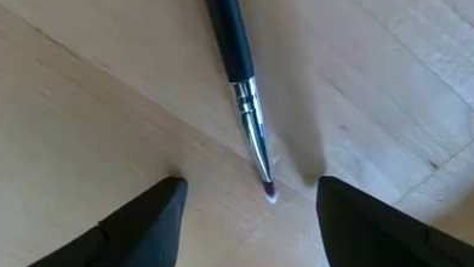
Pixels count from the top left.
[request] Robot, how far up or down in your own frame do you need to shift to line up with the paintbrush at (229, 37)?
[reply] Up: 44 mm
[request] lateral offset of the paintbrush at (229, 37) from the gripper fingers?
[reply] Left: 7 mm
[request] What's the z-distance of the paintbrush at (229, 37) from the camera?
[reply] About 84 mm
